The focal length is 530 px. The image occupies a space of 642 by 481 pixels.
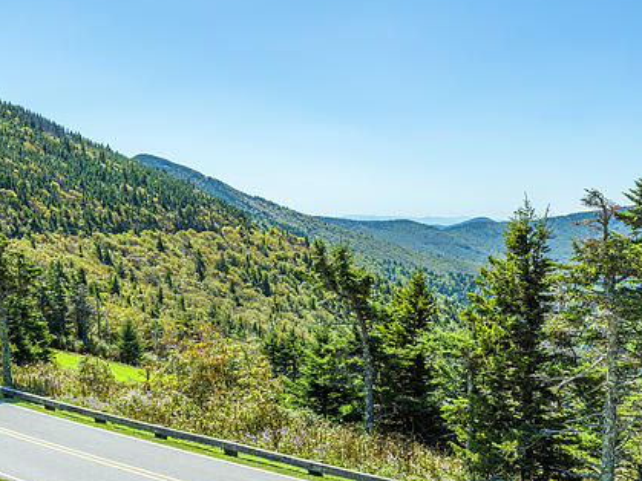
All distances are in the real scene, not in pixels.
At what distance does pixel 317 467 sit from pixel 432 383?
32.7 feet

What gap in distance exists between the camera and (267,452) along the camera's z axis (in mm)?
17370

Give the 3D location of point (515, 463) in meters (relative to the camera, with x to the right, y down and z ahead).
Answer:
(7.33, 8.55, 19.99)

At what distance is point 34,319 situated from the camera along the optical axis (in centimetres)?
4474

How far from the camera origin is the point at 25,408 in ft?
72.9

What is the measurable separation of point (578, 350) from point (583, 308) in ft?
5.63

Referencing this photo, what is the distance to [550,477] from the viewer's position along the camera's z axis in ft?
66.9

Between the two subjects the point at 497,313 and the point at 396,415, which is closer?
the point at 497,313

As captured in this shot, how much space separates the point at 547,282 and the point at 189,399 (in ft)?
51.6

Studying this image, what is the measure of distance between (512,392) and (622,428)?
4048mm

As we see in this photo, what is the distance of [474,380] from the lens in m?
21.0

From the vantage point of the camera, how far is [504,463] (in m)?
19.6

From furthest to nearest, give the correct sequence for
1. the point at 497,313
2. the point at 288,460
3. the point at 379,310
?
the point at 379,310 → the point at 497,313 → the point at 288,460

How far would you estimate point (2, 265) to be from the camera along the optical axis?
26188mm

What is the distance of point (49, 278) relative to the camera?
75263 mm

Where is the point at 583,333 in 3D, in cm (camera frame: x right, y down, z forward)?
(812, 297, 1681)

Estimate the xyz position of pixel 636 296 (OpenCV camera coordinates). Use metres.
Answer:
(9.52, 1.78, 16.51)

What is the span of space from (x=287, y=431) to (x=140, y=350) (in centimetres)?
6216

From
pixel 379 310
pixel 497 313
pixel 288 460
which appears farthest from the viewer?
pixel 379 310

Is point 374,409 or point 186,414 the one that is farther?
point 374,409

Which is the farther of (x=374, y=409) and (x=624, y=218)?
(x=374, y=409)

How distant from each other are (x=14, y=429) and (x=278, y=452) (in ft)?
33.8

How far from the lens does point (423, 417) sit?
26.9 m
